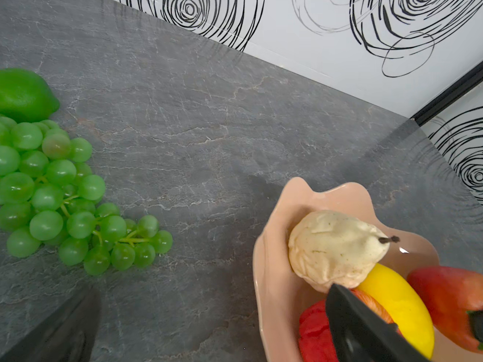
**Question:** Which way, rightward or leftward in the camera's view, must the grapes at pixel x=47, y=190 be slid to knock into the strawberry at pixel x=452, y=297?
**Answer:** Rightward.

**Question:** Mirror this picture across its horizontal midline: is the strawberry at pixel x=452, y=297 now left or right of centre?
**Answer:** Right.

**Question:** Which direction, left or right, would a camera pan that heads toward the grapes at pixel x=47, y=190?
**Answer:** Left.

